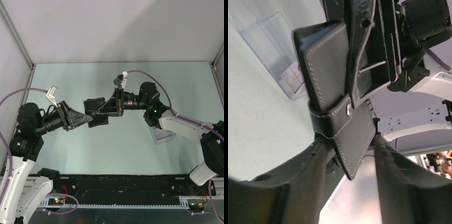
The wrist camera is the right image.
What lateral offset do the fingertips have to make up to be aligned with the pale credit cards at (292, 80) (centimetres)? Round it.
Close to 15 centimetres left.
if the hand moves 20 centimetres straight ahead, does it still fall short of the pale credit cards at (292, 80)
yep
